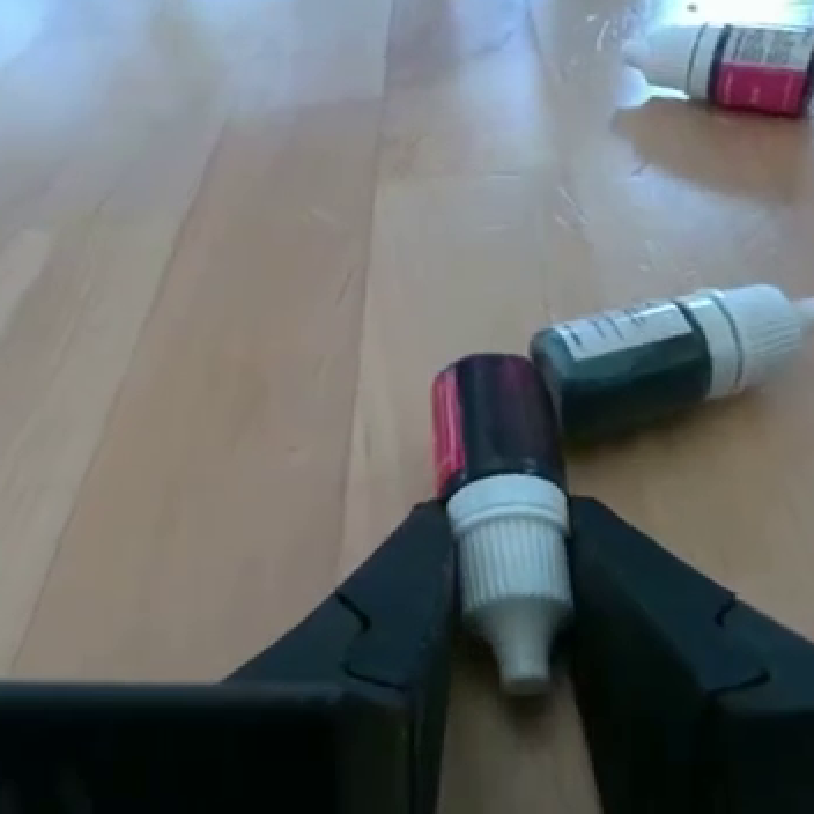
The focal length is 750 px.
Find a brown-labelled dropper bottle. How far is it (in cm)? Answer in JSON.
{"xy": [498, 459], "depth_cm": 9.4}
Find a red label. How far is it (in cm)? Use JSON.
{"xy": [442, 391], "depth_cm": 10.6}
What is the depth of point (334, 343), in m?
0.136
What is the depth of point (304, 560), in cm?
10.6
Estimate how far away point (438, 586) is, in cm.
7.8
